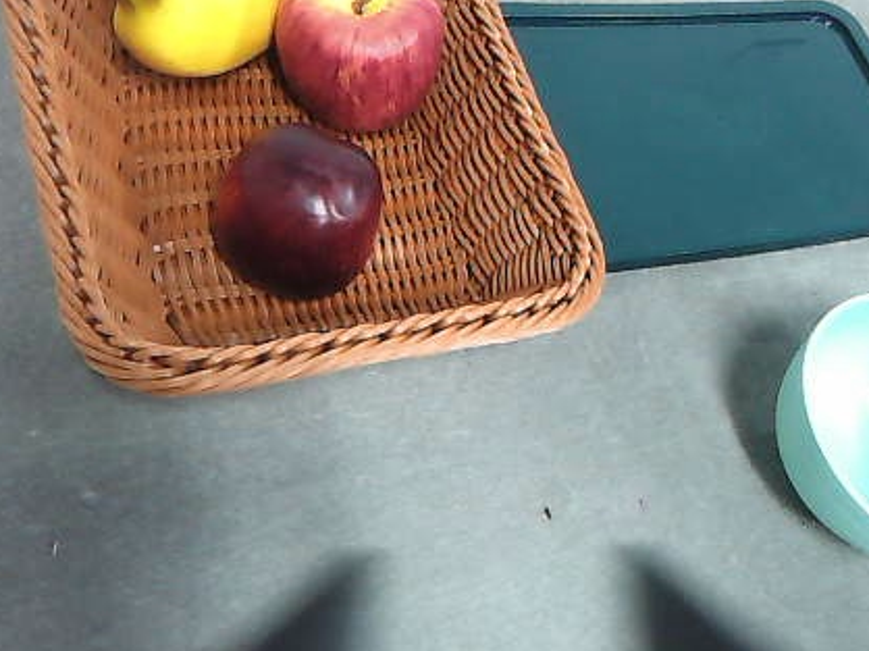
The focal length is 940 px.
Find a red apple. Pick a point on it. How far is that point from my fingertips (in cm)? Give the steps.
Where the fingertips would meet: at (507, 573), depth ≈ 12.3 cm
Red apple: at (362, 13), depth ≈ 37.4 cm
Forward = object depth - fingertip depth = 37.4 - 12.3 = 25.1 cm
Right of the fingertips ≈ -5.5 cm
Down from the fingertips ≈ -16.2 cm
Straight-line distance = √(forward² + right² + down²) = √(25.1² + (-5.5)² + (-16.2)²) = 30.4 cm
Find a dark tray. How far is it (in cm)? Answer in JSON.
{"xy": [726, 127], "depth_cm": 51.8}
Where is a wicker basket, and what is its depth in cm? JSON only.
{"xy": [487, 256], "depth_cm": 40.8}
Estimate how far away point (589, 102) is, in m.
0.493
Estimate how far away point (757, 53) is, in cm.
55.7
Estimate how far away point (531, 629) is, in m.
0.358
